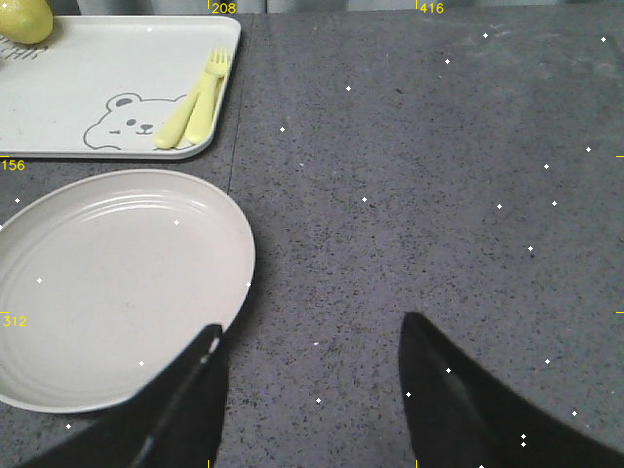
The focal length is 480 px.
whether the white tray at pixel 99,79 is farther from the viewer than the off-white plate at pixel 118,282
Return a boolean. true
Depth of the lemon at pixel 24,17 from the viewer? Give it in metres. 0.546
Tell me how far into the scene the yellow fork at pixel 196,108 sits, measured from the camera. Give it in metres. 0.476
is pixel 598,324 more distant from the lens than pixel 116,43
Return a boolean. false
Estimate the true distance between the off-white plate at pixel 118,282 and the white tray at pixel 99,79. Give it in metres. 0.286
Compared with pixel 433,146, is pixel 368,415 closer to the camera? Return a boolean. true
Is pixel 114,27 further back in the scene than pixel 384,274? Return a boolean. true
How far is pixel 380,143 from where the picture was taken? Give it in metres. 0.454
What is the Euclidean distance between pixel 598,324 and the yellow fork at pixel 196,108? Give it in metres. 0.385
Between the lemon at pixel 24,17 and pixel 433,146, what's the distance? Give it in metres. 0.475
